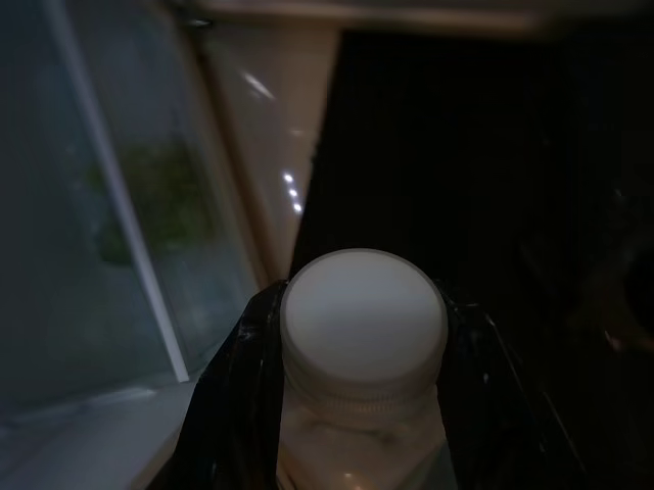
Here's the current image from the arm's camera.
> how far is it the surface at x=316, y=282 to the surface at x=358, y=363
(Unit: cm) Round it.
2
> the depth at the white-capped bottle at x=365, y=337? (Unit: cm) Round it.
8
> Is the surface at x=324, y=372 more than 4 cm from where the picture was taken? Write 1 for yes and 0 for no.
1
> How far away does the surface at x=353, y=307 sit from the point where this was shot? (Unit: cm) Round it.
9
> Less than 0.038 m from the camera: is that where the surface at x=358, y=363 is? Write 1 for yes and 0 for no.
0
